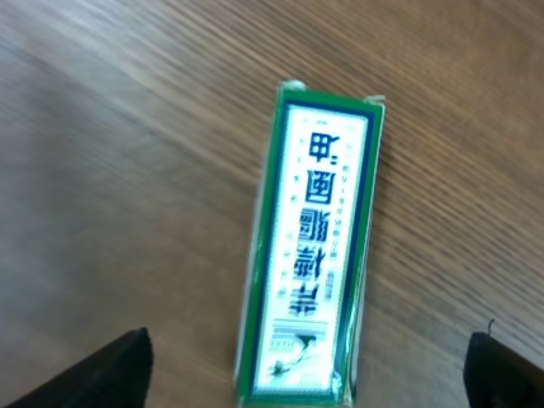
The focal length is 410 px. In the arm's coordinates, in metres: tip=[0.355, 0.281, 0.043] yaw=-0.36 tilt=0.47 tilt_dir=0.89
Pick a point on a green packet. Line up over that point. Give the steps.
Green packet: at (304, 289)
Where the gripper would land: (293, 320)
Error right in the picture ≈ 0.003 m
Error up in the picture ≈ 0.009 m
Picture right, in the arm's axes = (cos(yaw), sin(yaw)) = (cos(-0.36), sin(-0.36)) = (0.936, -0.352)
Picture up, in the arm's axes = (-sin(yaw), cos(yaw)) = (0.352, 0.936)
Move = error right · picture right + error up · picture up = 0.003 · (0.936, -0.352) + 0.009 · (0.352, 0.936) = (0.006, 0.007) m
New position = tip + move = (0.355, 0.281) + (0.006, 0.007) = (0.361, 0.288) m
Distance to move = √(0.006² + 0.007²) = 0.009 m
Lined up before the move (within 0.02 m)? 0.009 < 0.02, so yes
